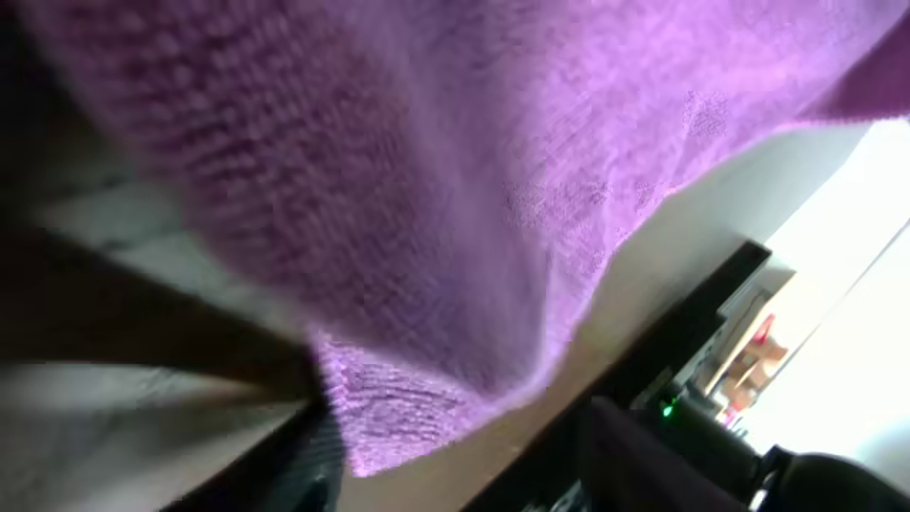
Up/down (gripper camera) from the tool axis to the cloth at (428, 158)	up
side shift to align with the cloth at (428, 158) (millimeters; count right as positive)	-4
